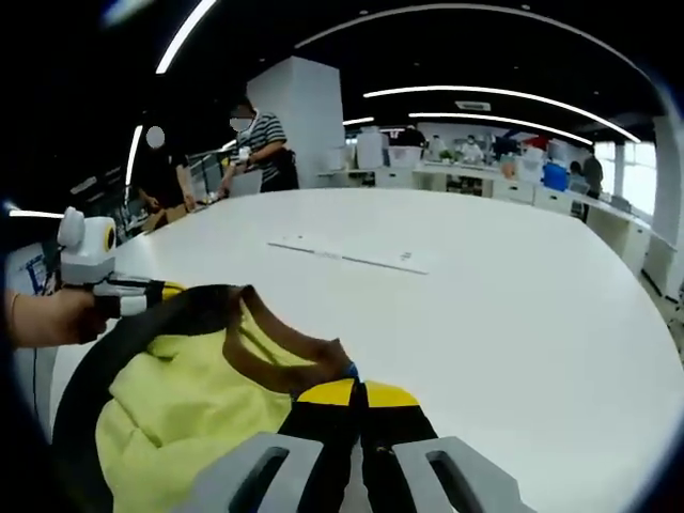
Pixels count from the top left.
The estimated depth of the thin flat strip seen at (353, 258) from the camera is 12 in.
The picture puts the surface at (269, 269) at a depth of 12 in.
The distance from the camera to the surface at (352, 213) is 20 in.
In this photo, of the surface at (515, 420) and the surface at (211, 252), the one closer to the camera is the surface at (515, 420).
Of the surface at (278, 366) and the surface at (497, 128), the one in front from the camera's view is the surface at (278, 366).
